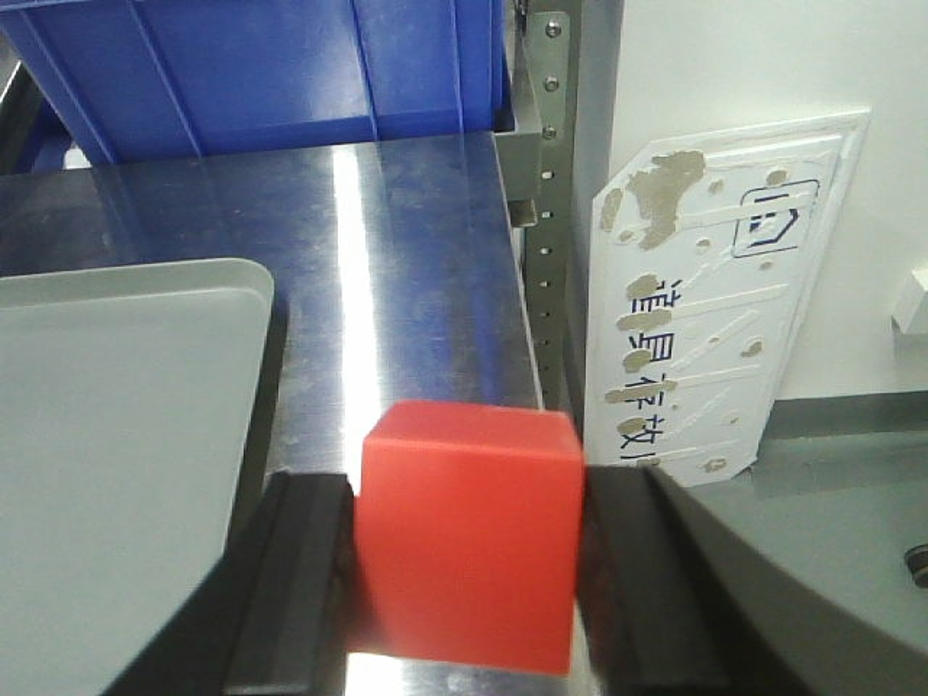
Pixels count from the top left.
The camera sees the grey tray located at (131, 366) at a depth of 37.2 centimetres.
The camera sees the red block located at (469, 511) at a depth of 9.6 centimetres.
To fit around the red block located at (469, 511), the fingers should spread 3.0 centimetres.
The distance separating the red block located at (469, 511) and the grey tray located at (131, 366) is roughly 32.5 centimetres.
